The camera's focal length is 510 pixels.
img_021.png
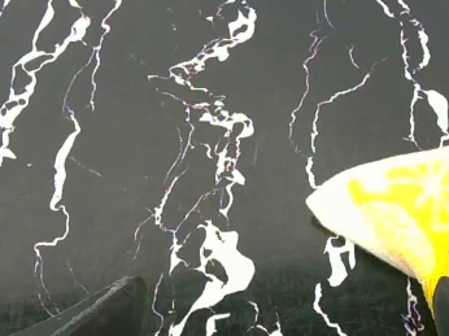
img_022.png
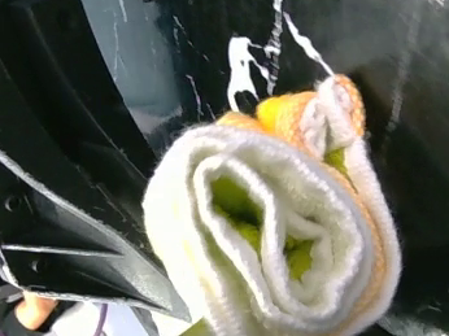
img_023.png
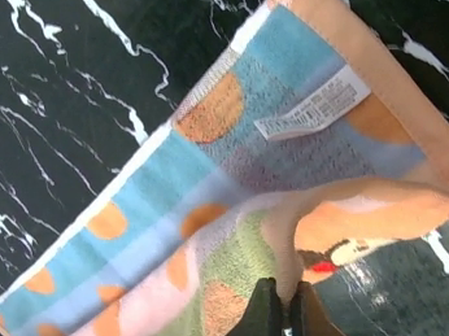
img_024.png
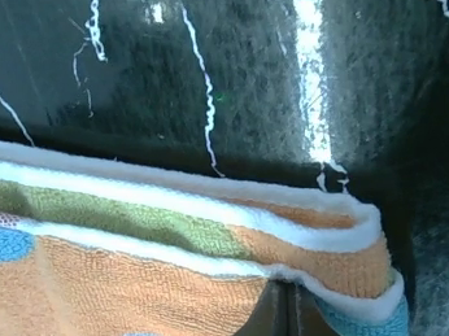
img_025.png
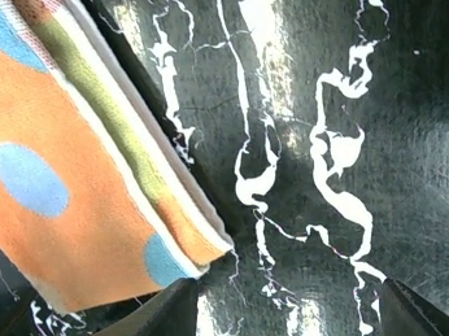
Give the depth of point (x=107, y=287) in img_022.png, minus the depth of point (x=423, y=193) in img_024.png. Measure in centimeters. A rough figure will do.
8 cm

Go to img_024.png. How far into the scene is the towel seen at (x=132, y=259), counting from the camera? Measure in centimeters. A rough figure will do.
16 cm

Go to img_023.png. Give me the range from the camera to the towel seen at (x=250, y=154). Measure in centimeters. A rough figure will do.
25 cm

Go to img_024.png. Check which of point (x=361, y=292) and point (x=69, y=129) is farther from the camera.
point (x=69, y=129)

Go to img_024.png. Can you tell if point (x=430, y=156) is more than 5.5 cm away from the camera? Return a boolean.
true

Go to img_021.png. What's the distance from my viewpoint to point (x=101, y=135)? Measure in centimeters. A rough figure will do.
29 cm

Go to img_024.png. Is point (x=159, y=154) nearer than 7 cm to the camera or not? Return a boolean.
false

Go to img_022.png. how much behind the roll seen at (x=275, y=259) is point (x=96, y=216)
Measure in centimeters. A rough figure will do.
8 cm

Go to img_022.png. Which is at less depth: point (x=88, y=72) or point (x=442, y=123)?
point (x=442, y=123)

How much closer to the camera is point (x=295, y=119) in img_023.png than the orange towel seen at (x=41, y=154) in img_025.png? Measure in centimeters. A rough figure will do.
4 cm

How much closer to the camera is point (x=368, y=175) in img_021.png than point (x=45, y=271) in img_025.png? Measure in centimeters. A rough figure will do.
9 cm

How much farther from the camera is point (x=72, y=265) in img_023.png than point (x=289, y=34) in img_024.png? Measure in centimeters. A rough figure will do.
28 cm

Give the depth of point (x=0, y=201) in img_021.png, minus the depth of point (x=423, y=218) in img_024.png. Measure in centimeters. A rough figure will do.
17 cm

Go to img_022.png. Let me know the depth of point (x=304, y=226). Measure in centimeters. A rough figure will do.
10 cm

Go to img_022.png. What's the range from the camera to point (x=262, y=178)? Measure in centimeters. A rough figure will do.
10 cm

